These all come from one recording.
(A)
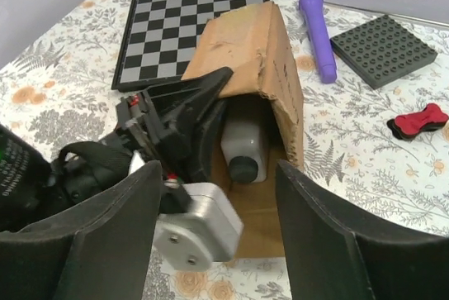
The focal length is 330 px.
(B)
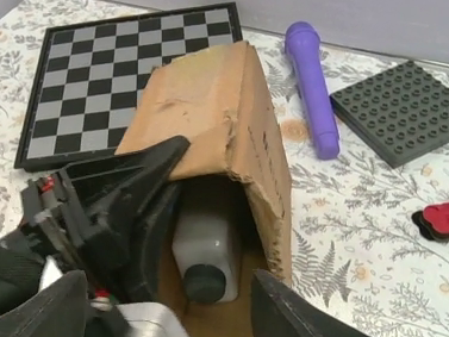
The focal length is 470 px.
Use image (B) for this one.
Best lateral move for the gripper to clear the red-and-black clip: left.
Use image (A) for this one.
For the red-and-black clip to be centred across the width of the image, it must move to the left.
